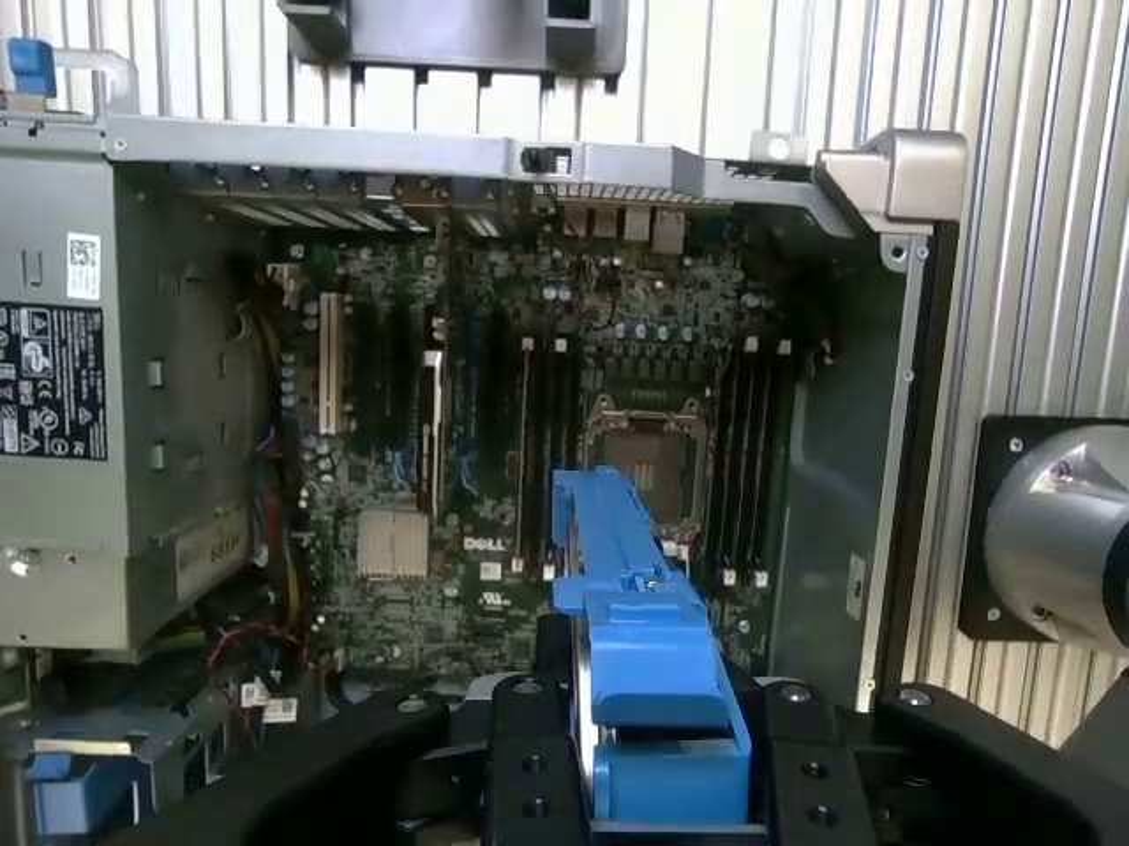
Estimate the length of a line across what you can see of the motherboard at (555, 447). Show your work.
Actual size: about 31.3 cm
Opposite edges: (297, 455), (785, 440)
Size in pixels = sqrt((785 - 297)^2 + (455 - 440)^2) = 488 px
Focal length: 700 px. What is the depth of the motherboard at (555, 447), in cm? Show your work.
Depth = focal length * actual size / size in pixels = 700 * 31.3 / 488 = 44.9 cm
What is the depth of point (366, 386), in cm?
44.0
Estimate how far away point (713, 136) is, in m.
0.449
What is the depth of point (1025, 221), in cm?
46.1
